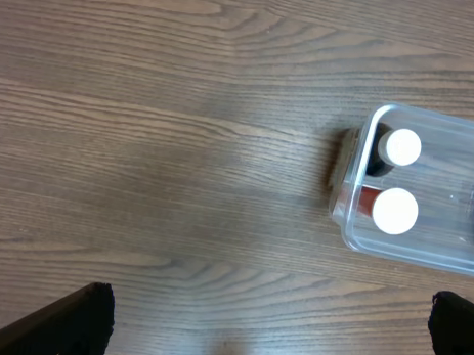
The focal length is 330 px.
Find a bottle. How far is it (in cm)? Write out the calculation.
Location: (395, 210)
Edge pixels: (387, 233), (389, 189)
Span in the image = sqrt((389 - 387)^2 + (233 - 189)^2) = 44 px
Real span ≈ 3.3 cm
Depth = focal length * real span / span in the image = 330 * 3.3 / 44 = 24.8 cm
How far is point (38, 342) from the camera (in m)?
0.066
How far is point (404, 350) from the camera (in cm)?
40.6
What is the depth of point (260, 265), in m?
0.381
